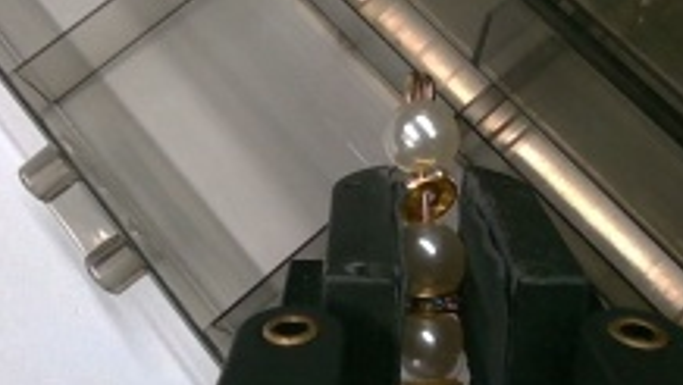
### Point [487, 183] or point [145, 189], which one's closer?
Point [487, 183]

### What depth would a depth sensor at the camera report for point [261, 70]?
164 millimetres

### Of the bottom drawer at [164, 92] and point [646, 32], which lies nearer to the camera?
Point [646, 32]

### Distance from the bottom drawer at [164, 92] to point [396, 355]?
111 millimetres

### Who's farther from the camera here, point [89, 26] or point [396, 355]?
Point [89, 26]

